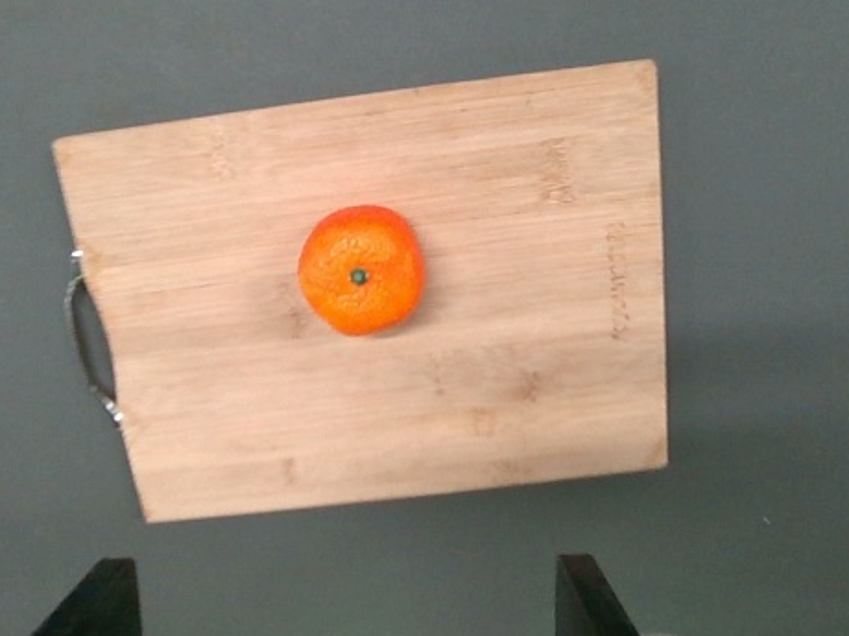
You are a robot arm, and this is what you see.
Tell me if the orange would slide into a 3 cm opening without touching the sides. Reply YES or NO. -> NO
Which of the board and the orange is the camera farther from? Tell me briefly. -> Comparing the orange and the board, the more distant object is the board.
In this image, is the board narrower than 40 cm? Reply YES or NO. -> YES
